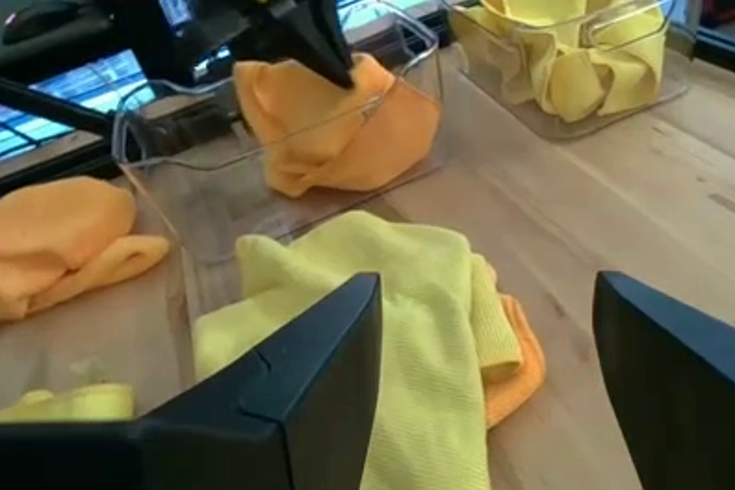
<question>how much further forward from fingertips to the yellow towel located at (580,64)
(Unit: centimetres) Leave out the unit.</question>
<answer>39.5</answer>
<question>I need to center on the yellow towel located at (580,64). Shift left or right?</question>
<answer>right</answer>
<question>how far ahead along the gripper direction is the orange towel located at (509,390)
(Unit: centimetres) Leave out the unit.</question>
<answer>15.5</answer>
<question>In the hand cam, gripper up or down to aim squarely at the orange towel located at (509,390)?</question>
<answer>down</answer>
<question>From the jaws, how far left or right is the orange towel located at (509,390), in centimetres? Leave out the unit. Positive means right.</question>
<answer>+2.3</answer>
